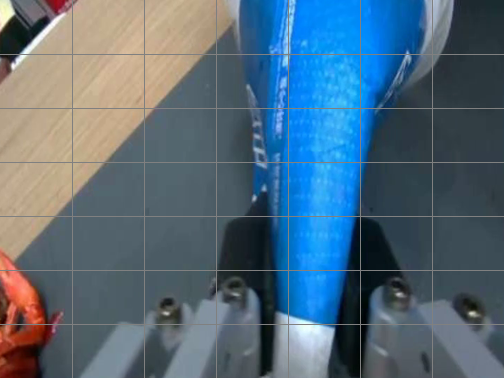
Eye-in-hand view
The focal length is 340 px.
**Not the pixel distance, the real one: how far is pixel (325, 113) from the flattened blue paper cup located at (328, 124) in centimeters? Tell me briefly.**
~0.2 cm

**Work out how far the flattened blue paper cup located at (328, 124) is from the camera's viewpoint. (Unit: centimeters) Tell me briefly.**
8.7 cm, roughly.

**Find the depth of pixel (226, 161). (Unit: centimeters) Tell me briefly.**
Close to 20.0 cm.

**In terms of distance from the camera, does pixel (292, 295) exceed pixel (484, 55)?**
No

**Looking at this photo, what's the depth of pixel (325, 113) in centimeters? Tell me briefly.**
8.7 cm or so.

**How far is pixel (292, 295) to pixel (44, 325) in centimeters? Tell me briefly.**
Close to 18.0 cm.

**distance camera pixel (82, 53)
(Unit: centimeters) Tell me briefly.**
Roughly 35.1 cm from the viewpoint.

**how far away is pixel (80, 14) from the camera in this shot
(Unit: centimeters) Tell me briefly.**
It's about 39.3 cm away.

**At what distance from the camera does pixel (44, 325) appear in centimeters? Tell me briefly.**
Looks like 20.5 cm.

